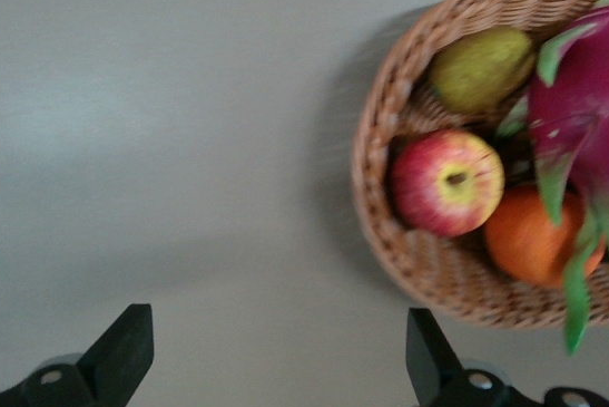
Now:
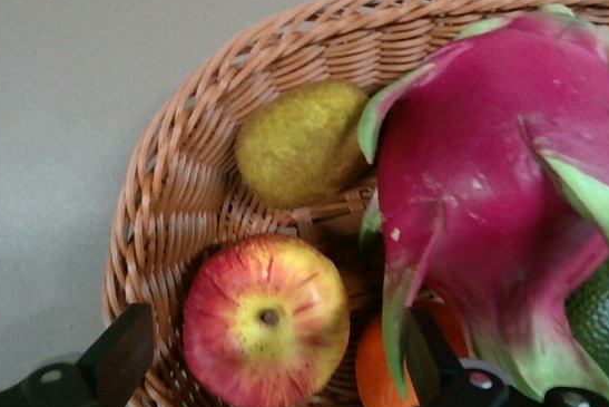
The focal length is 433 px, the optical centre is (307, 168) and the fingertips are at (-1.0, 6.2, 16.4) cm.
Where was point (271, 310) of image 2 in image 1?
[460, 174]
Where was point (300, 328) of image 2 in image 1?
[477, 185]
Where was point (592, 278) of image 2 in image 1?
out of view
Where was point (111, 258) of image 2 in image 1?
[365, 133]
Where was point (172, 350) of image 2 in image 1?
[386, 195]
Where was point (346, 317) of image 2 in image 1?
[503, 182]
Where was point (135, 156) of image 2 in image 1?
[381, 72]
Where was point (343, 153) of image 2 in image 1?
[514, 78]
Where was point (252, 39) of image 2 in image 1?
out of view
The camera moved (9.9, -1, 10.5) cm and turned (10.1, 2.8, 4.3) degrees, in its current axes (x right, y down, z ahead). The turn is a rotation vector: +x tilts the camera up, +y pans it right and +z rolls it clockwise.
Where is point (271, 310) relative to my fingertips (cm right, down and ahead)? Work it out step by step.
In image 1: (460, 174)
Lens distortion: small
Corrected for the turn = (460, 174) rotated by (-10.1, -2.8, -4.3) degrees = (442, 240)
Disparity in x = 442 − 271 = 171 px
Pixels from centre = 442 − 307 = 135 px
Depth = (focal length × move right − pixels from centre × move ahead) / disparity = (433 × 9.9 − 135 × 10.5) / 171 = (4286.7 − 1417.5) / 171 = 2869.2 / 171 = 16.8 cm
Right of the camera = (x − centre x) × depth / focal length = (271 − 307) × 16.8 / 433 = -1.4 cm
Down from the camera = (y − centre y) × depth / focal length = (310 − 168) × 16.8 / 433 = 5.5 cm
Offset = (right, down, depth) − fingertips = (-1.4, 5.5, 16.8) − (-1.0, 6.2, 16.4) = (-0.4, -0.7, 0.4) cm
If I closed now, would that point be between the fingertips? yes
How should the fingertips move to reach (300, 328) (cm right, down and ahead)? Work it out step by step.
In image 1: (477, 185)
Lens distortion: small
Corrected for the turn = (477, 185) rotated by (-10.1, -2.8, -4.3) degrees = (460, 250)
Disparity in x = 460 − 300 = 160 px
Pixels from centre = 460 − 307 = 153 px
Depth = (focal length × move right − pixels from centre × move ahead) / disparity = (433 × 9.9 − 153 × 10.5) / 160 = (4286.7 − 1606.5) / 160 = 2680.2 / 160 = 16.8 cm
Right of the camera = (x − centre x) × depth / focal length = (300 − 307) × 16.8 / 433 = -0.3 cm
Down from the camera = (y − centre y) × depth / focal length = (328 − 168) × 16.8 / 433 = 6.2 cm
Offset = (right, down, depth) − fingertips = (-0.3, 6.2, 16.8) − (-1.0, 6.2, 16.4) = (0.7, 0.0, 0.4) cm
If I closed now, would that point be between the fingertips? yes
